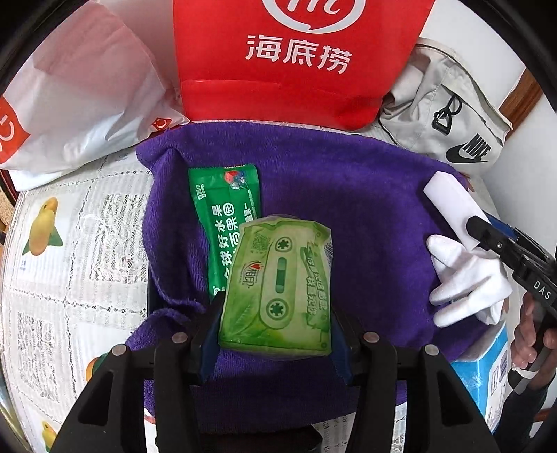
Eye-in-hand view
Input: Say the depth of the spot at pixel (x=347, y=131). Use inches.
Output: 9.4
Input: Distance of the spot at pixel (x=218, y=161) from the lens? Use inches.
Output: 6.3
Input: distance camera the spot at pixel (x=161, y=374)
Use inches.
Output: 2.2
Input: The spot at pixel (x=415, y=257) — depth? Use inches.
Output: 6.8
